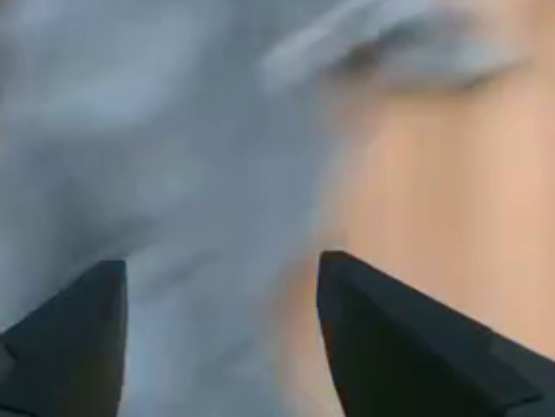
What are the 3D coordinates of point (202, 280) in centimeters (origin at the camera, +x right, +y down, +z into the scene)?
(-3.8, 3.5, 31.1)

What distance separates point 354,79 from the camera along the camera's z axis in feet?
1.42

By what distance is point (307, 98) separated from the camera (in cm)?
40.9

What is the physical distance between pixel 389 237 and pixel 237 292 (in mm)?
95

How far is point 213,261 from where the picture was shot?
319 mm

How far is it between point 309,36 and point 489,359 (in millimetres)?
394

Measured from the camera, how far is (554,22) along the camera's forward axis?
510 mm

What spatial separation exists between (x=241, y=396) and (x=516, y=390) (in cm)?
22.8

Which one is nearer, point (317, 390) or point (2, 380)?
point (2, 380)

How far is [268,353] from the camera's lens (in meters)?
0.30

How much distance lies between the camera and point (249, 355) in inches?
11.65

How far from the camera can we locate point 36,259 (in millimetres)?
299

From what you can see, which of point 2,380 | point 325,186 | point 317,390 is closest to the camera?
point 2,380

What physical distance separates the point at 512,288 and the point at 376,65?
173 mm

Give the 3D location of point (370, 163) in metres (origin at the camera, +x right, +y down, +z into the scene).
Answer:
(0.053, -0.027, 0.389)

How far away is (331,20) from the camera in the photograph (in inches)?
18.03

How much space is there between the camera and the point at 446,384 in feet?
0.24

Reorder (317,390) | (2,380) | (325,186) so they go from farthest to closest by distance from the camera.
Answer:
1. (325,186)
2. (317,390)
3. (2,380)

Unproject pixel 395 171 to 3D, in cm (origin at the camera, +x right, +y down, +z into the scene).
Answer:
(6.7, -2.2, 38.8)

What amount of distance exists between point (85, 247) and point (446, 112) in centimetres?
24.8

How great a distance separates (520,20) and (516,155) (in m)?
0.15

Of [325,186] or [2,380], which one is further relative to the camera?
[325,186]
